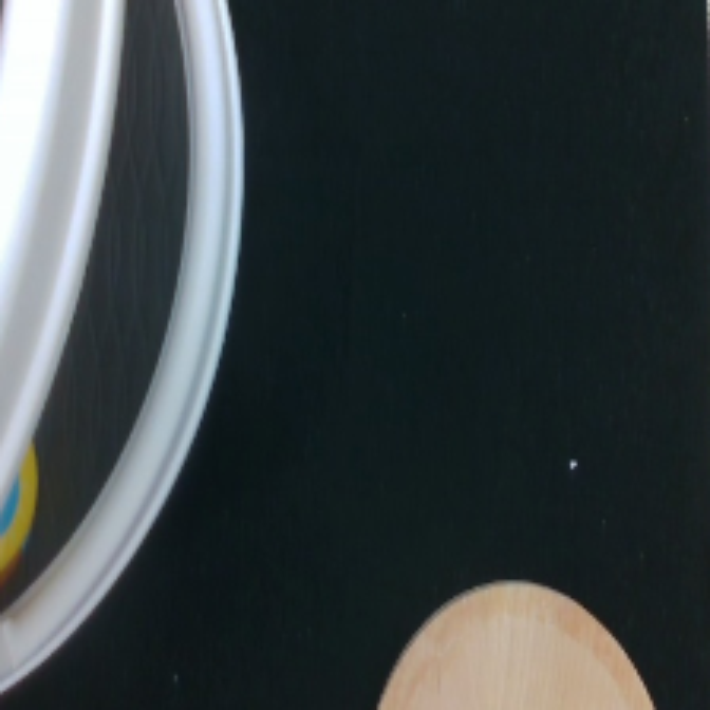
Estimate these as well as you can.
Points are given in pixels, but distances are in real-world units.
Input: How much distance lies between pixel [645, 96] and pixel [134, 508], point to point?
Output: 23.5 cm
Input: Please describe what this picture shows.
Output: The picture shows a dark surface with curved white forms along the left side, a small yellow and blue item partly visible at the left edge, and a rounded light wood-coloured object at the bottom.
Input: What's the straight distance from pixel [109, 578] over to the point @ [201, 318]?
Output: 7.6 cm
Input: How far is the point @ [201, 318] from me, looking through this camera?
Output: 30.6 cm
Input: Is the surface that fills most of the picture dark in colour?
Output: Yes, the surface is very dark.
Input: Along the viewing direction, how far away is pixel [109, 578]?
Output: 30.5 cm
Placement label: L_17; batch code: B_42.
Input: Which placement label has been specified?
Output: The specified placement label is L_17.
